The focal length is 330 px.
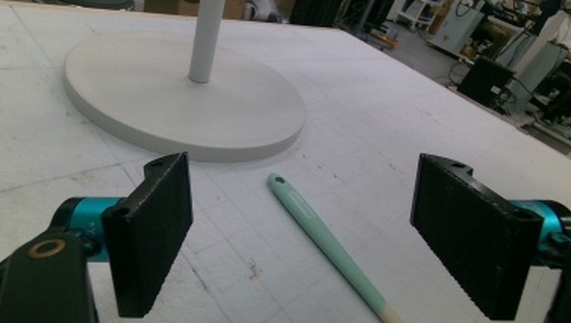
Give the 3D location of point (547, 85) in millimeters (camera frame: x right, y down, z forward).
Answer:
(2359, -685, 3041)

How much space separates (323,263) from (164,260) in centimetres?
12.9

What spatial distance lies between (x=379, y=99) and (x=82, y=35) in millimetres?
356

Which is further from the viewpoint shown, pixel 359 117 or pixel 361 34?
pixel 361 34

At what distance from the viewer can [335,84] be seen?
1.437ft

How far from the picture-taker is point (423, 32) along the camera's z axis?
14.224 ft

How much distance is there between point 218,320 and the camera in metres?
0.146

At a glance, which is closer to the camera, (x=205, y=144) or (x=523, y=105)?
(x=205, y=144)

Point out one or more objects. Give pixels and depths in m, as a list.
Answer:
- brush [329, 243]: 0.197 m

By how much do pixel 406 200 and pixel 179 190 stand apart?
0.225 meters

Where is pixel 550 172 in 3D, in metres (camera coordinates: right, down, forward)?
(0.352, 0.014, 0.450)

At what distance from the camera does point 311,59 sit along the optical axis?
19.13 inches

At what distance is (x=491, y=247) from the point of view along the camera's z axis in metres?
0.076

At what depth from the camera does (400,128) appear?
1.291 ft

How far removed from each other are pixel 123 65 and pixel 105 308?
21.1 cm

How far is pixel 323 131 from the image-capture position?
321 mm

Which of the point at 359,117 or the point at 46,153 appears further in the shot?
the point at 359,117

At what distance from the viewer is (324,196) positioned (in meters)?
0.243
